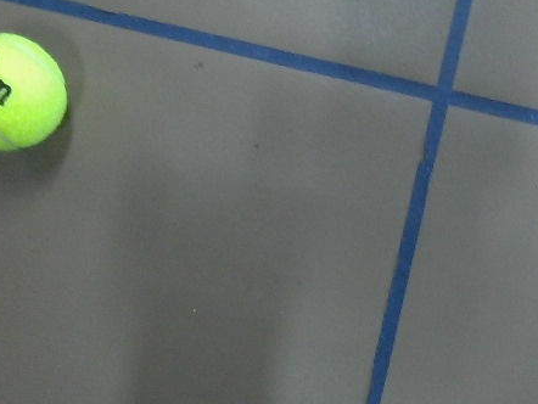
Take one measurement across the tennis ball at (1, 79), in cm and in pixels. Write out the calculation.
Actual size: about 6.7 cm
Edge pixels: (1, 33), (1, 150)
Apparent size = 150 - 33 = 117 px
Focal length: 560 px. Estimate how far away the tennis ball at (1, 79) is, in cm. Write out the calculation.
Distance = focal length * actual size / apparent size = 560 * 6.7 / 117 = 32.1 cm
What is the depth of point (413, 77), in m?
0.37
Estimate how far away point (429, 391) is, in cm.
35.4
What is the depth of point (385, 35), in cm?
36.9
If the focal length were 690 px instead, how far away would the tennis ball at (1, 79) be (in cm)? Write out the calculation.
Distance = focal length * actual size / apparent size = 690 * 6.7 / 117 = 39.5 cm
